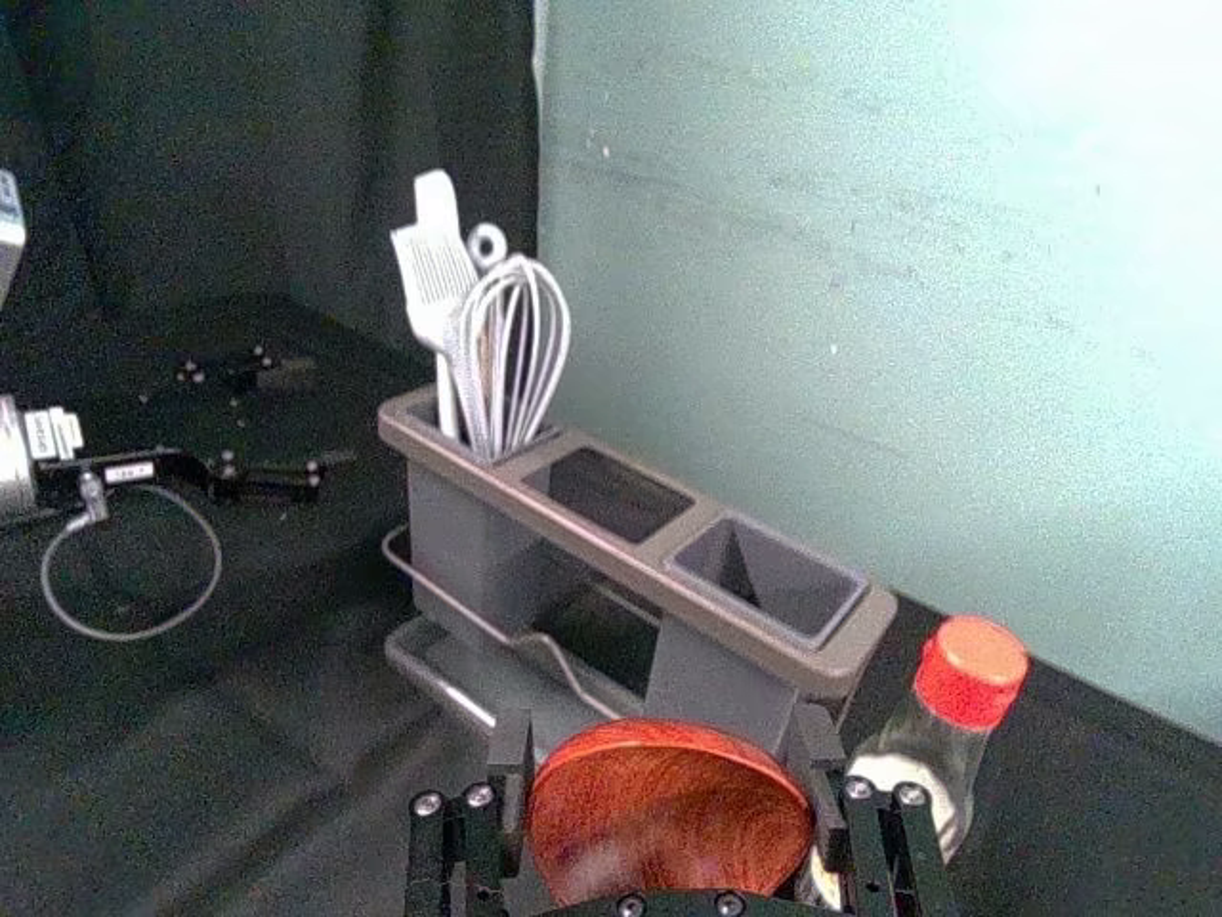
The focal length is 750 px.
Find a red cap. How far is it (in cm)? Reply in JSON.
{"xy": [974, 663], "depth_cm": 23.9}
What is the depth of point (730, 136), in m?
0.78
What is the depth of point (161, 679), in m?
0.40
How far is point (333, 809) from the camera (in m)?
0.35
